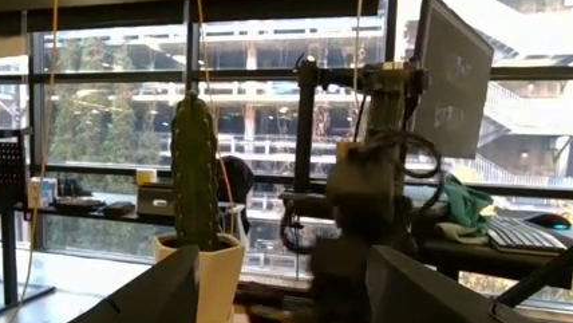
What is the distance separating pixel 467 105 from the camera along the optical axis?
3.949 feet

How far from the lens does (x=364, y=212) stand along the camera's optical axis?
0.397 m

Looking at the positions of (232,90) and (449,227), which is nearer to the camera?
(449,227)

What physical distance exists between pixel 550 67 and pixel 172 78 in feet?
8.113

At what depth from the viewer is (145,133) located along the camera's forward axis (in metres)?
3.327

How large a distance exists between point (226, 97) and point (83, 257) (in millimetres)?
1806

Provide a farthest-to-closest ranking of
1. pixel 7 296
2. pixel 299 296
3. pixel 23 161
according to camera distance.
pixel 7 296, pixel 23 161, pixel 299 296

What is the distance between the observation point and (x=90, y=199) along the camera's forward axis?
2.302 meters

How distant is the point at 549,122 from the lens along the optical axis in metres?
2.763

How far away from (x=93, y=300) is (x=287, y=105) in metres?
1.912

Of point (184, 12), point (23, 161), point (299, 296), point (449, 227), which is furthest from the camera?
point (184, 12)

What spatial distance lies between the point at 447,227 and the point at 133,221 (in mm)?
1534

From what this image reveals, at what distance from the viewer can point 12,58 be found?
3.463m

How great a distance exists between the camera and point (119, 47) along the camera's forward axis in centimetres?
333.9

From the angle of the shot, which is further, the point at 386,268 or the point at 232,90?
the point at 232,90

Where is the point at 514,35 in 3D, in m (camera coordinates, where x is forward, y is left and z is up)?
(2.750, -1.336, 0.736)

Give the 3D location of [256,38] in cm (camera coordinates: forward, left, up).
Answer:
(308.1, 22.0, 85.2)

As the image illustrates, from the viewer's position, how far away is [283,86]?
308.3 cm

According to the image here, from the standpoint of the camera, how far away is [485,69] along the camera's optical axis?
1273 mm

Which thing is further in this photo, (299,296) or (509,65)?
(509,65)

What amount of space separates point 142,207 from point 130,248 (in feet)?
4.714

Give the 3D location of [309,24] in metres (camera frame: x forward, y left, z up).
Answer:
(3.018, -0.146, 0.913)

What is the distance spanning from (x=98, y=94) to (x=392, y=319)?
368.4 cm
